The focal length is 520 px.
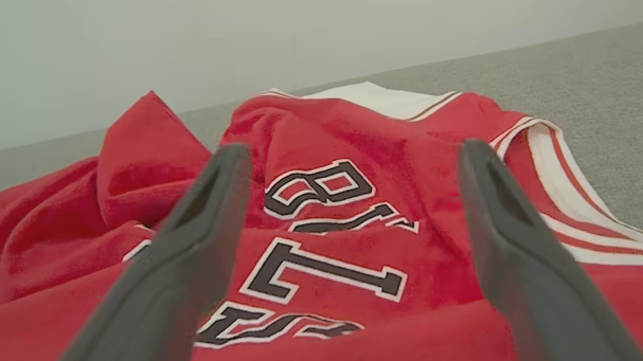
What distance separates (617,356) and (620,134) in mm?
279

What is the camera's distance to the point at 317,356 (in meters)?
0.200

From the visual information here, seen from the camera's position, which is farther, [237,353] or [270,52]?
[270,52]

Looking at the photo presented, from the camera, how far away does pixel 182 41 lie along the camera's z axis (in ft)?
2.206

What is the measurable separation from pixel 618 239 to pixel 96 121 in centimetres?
69.7

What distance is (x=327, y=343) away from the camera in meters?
0.202

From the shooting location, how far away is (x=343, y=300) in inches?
9.07

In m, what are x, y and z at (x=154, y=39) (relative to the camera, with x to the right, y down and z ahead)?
(-0.212, -0.181, 0.676)

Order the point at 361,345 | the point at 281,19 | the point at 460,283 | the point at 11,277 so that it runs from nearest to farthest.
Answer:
the point at 361,345 → the point at 460,283 → the point at 11,277 → the point at 281,19

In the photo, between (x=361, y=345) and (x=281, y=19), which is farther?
(x=281, y=19)

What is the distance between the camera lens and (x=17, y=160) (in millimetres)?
529

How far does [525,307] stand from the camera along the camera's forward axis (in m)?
0.074

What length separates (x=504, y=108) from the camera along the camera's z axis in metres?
0.356

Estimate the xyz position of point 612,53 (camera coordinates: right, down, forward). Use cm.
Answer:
(23.9, -10.4, 39.5)

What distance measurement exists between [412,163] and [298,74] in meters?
0.422

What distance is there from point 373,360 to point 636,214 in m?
0.153

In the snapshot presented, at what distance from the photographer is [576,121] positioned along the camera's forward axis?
32.1cm

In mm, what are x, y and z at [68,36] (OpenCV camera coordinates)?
(-324, -187, 690)

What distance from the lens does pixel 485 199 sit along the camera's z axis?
0.299ft

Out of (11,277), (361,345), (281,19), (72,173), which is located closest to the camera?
(361,345)

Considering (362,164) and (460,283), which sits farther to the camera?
(362,164)

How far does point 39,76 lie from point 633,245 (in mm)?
748

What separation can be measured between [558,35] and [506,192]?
1.958 ft
